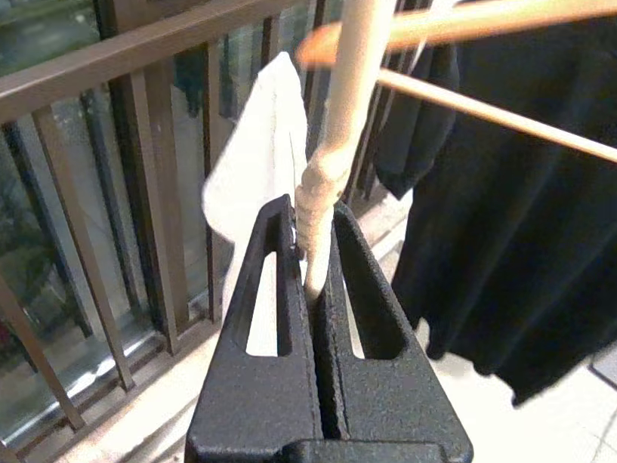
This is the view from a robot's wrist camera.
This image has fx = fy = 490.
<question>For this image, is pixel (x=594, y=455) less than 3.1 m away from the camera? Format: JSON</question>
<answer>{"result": true}</answer>
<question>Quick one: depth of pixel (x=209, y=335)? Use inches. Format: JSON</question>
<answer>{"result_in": 48}</answer>
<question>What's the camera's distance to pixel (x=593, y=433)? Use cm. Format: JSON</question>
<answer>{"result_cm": 142}</answer>
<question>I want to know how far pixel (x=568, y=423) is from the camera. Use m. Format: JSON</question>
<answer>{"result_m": 1.42}</answer>
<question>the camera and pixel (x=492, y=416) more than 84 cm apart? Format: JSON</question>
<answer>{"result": true}</answer>
